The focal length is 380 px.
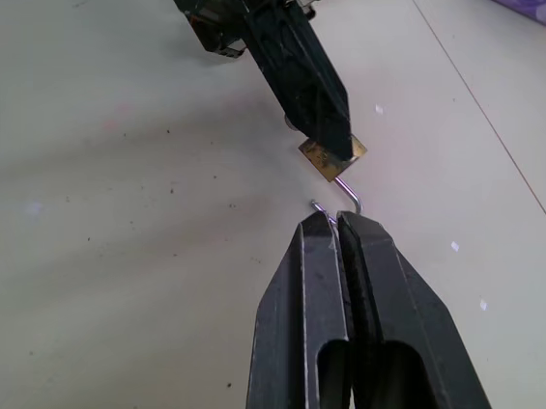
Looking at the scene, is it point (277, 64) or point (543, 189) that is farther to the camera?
point (543, 189)

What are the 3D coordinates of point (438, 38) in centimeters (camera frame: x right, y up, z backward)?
(12.5, 12.6, -28.3)

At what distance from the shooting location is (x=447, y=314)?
0.064 metres

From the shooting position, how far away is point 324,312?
6.4cm

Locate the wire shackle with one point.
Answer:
(352,196)

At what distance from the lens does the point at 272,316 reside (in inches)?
2.55

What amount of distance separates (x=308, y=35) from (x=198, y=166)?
71 millimetres

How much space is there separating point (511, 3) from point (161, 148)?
377 millimetres

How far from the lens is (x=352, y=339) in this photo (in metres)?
0.064

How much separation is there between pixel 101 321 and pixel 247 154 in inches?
3.59

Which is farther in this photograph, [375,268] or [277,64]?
[277,64]

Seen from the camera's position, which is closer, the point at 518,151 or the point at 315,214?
the point at 315,214

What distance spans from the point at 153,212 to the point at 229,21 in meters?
0.085

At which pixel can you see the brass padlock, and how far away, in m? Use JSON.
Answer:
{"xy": [332, 160], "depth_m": 0.173}

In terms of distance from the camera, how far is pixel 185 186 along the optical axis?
0.525ft

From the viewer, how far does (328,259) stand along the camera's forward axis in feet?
0.240

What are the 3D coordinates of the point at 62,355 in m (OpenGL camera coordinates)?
(-0.065, -0.047, -0.118)

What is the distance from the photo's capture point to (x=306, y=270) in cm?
7.1

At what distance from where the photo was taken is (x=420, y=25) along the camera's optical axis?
0.914 feet
